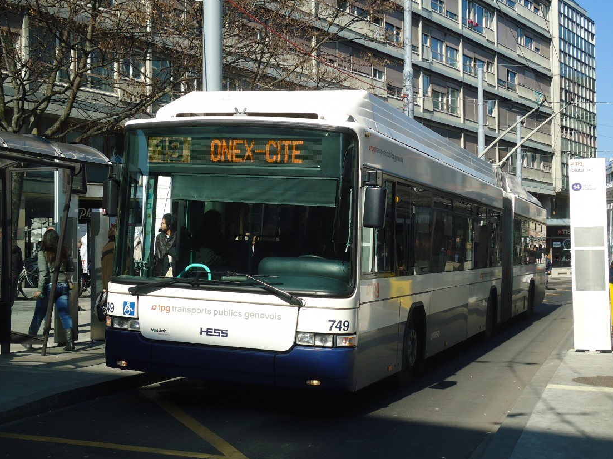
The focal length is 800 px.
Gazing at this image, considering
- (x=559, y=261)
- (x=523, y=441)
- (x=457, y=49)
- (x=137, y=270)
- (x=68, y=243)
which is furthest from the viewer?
(x=559, y=261)

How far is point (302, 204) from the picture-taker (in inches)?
282

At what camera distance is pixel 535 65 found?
60489 millimetres

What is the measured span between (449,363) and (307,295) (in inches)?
220

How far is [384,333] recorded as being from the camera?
26.5 feet

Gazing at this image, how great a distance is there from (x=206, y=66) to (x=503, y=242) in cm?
703

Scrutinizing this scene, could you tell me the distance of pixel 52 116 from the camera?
2476 cm

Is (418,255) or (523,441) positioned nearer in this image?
(523,441)

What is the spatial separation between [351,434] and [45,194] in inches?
253

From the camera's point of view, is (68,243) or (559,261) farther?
(559,261)

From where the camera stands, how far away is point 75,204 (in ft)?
37.4

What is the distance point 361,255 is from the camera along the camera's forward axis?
7.29 m

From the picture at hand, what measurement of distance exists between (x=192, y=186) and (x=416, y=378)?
4.30 metres

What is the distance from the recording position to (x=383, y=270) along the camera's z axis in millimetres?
8048

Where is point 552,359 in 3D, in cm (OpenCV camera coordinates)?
(359, 190, 1166)

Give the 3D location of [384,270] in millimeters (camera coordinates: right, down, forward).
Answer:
(781, 417, 8064)

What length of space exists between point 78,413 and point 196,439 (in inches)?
60.6

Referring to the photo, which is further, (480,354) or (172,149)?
(480,354)

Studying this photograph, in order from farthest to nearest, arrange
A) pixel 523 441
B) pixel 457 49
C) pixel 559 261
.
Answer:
1. pixel 559 261
2. pixel 457 49
3. pixel 523 441

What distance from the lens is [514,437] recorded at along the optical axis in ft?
21.8

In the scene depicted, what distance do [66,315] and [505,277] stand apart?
9.03 m

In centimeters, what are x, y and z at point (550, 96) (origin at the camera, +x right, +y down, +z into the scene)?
(1959, -1065, 6425)

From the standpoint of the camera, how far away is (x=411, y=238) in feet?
30.1
